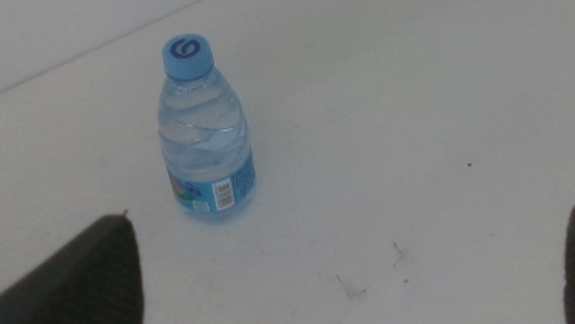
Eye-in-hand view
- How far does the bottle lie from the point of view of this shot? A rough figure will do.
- 48 centimeters
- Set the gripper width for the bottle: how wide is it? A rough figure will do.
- 6 centimeters
